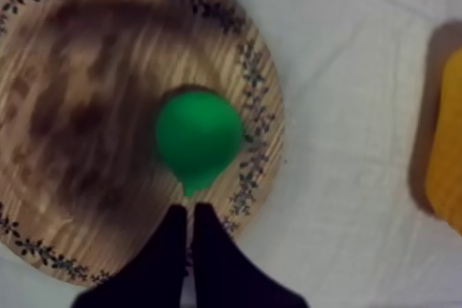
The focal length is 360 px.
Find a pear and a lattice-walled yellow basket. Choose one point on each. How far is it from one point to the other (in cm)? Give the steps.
Pear: pixel (197, 135), depth ≈ 24.6 cm
Lattice-walled yellow basket: pixel (459, 165), depth ≈ 25.6 cm
Gap across the image ≈ 23.1 cm
Depth gap = 25.6 - 24.6 = 1.0 cm
Straight-line distance = sqrt(gap across the image^2 + depth gap^2) = sqrt(23.1^2 + 1.0^2) = 23.1 cm
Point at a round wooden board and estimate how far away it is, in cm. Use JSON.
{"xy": [69, 100], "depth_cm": 28.8}
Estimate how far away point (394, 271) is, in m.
0.34
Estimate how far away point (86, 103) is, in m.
0.29
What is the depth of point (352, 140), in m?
0.31
